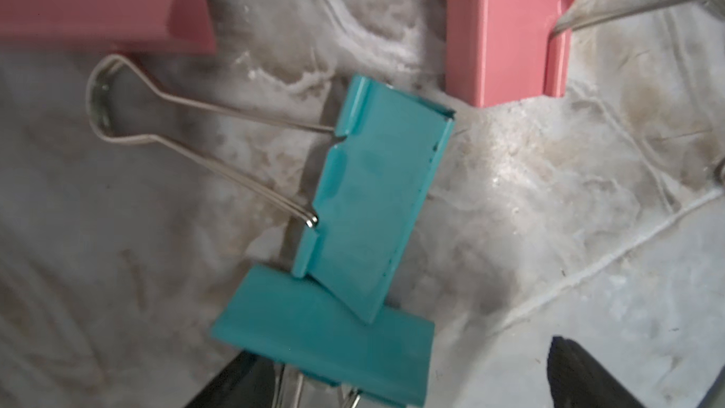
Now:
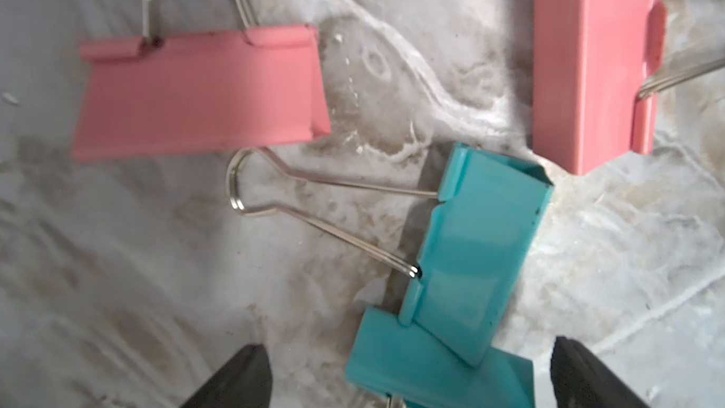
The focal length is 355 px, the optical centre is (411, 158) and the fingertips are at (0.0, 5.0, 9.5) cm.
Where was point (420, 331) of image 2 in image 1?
[315, 286]
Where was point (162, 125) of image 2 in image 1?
out of view
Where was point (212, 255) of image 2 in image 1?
[75, 189]
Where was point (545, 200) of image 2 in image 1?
[445, 136]
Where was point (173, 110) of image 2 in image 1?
out of view
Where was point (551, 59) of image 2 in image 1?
out of view
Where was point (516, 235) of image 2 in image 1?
[415, 175]
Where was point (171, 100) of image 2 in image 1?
out of view
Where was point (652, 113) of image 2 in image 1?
[566, 52]
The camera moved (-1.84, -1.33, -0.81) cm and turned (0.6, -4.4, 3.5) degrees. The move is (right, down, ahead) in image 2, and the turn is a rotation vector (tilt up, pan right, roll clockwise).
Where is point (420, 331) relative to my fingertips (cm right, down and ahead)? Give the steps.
Same point in image 1: (315, 286)
Lens distortion: small
Without the rotation = (315, 286) rotated by (-0.6, 4.4, -3.5) degrees = (351, 293)
Shift in x = 351 - 420 = -69 px
Pixels from centre = 351 - 411 = -60 px
Depth = (focal length * move right - pixels from centre * move ahead) / shift = (355 * (-1.84) - (-60) * (-0.81)) / (-69) = (-653.2 - 48.6) / (-69) = -701.8 / (-69) = 10.2 cm
Right of the camera ≈ 0.3 cm
Down from the camera ≈ 4.6 cm
From the fingertips = (right, down, depth) - fingertips = (0.3, 4.6, 10.2) - (0.0, 5.0, 9.5) = (0.3, -0.4, 0.7) cm
Would closing now pinch that exact spot? maybe
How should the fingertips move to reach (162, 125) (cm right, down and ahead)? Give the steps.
Same point in image 1: out of view, so can't triangulate
Depth by eye ≈ 7.6 cm
Right of the camera = (x - centre x) * depth / focal length = (162 - 411) * 7.6 / 355 = -5.3 cm
Down from the camera = (y - centre y) * depth / focal length = (125 - 158) * 7.6 / 355 = -0.7 cm
From the fingertips = (right, down, depth) - fingertips = (-5.3, -0.7, 7.6) - (0.0, 5.0, 9.5) = (-5.3, -5.7, -1.9) cm
Would closing now pinch that exact spot? no
